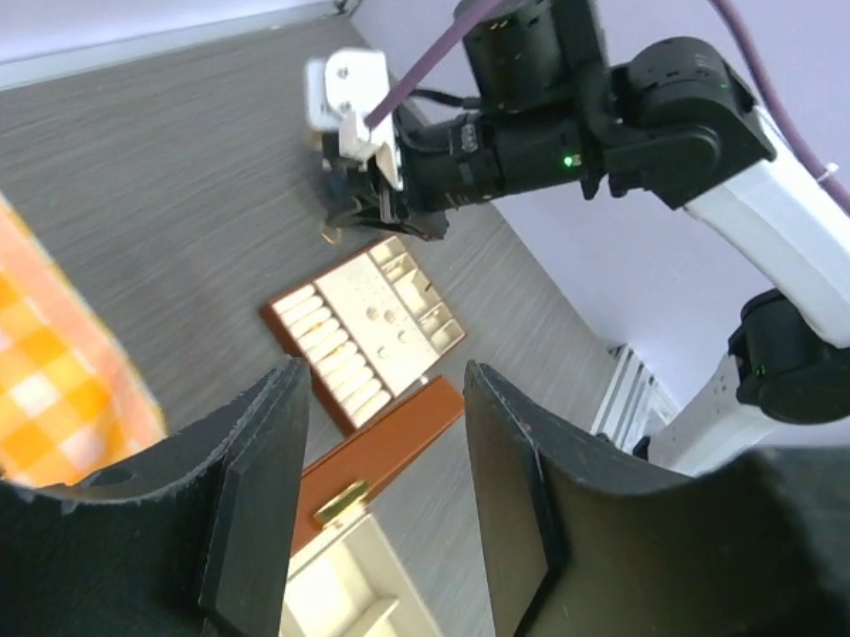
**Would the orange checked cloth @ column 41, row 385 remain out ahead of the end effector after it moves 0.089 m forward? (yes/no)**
Yes.

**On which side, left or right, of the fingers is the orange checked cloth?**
Left.

